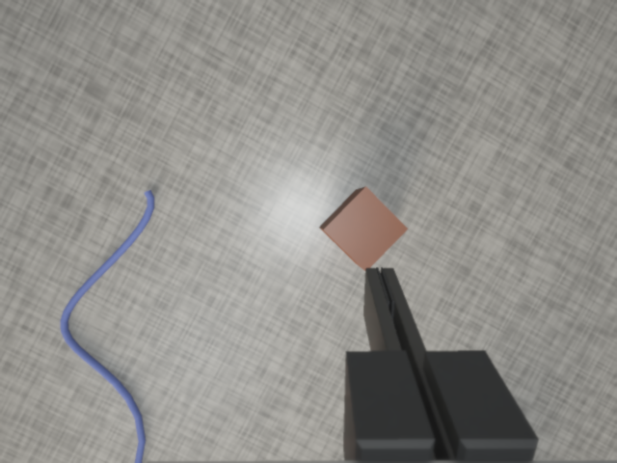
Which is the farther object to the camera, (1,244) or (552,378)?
(552,378)

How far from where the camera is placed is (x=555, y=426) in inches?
10.11

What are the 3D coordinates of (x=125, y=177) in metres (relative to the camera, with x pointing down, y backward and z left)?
(-0.031, -0.233, 0.105)

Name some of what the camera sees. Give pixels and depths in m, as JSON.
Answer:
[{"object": "block", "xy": [363, 228], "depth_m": 0.211}]

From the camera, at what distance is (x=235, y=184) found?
0.237m

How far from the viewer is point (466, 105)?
24.2 cm

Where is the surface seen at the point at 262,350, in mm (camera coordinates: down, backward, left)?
(72, -243, 28)

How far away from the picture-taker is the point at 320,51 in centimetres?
23.6

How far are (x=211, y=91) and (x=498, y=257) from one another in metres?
0.199

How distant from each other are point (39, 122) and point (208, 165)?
97mm

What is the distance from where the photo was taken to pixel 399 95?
0.240 metres

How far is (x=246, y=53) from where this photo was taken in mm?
234

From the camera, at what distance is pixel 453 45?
240mm

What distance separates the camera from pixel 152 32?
0.754 feet

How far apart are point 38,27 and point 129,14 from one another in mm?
51

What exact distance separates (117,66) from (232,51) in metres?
0.066

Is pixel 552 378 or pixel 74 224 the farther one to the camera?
pixel 552 378
